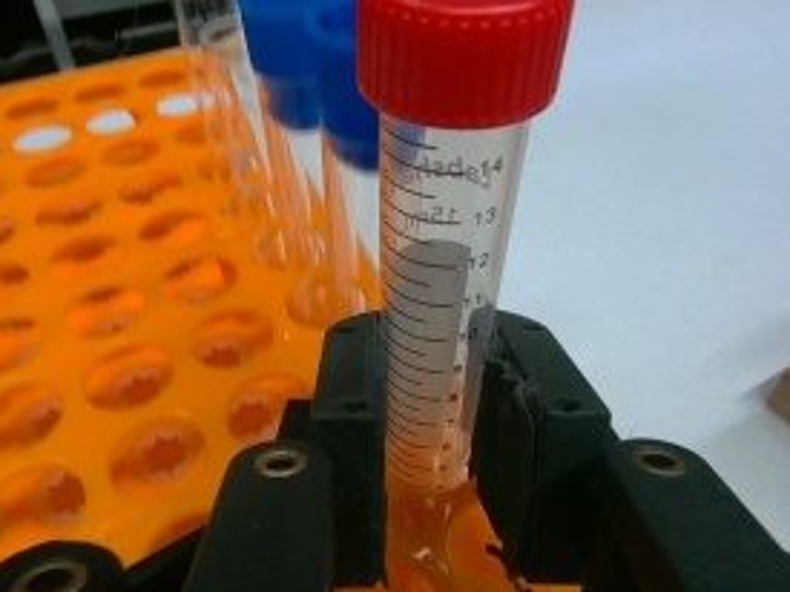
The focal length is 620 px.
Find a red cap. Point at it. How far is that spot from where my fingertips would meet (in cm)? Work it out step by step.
Where the fingertips would meet: pixel (430, 381), depth ≈ 11.2 cm
Red cap: pixel (461, 58), depth ≈ 5.3 cm
Ahead = object depth − fingertip depth = 5.3 − 11.2 = -5.9 cm
Right of the fingertips ≈ -0.3 cm
Down from the fingertips ≈ -3.1 cm
Distance = √(ahead² + right² + down²) = √((-5.9)² + (-0.3)² + (-3.1)²) = 6.7 cm
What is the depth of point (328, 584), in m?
0.056
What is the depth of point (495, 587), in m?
0.086
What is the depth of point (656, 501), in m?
0.064
